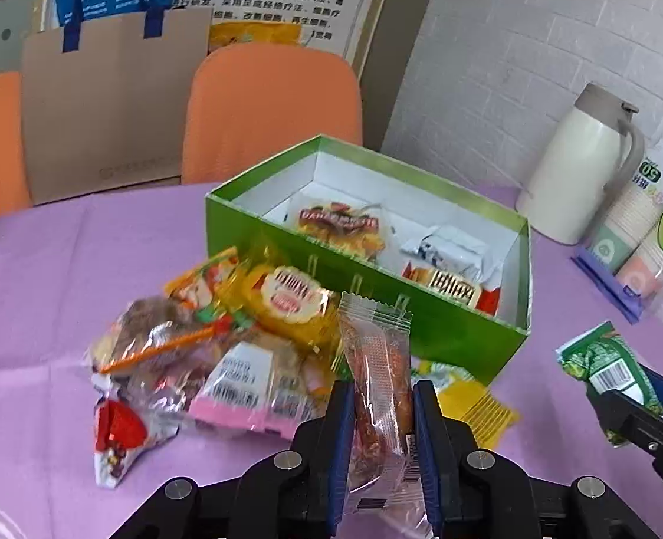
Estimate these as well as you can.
Input: From this vantage point, how far off is pixel 445,394?
Output: About 8.1 inches.
Input: Please compute the straight-line distance between pixel 246,387 and pixel 255,9.
Output: My estimate is 37.6 inches.
Input: Is pixel 571,329 less than 10 inches from the camera? (yes/no)
Output: No.
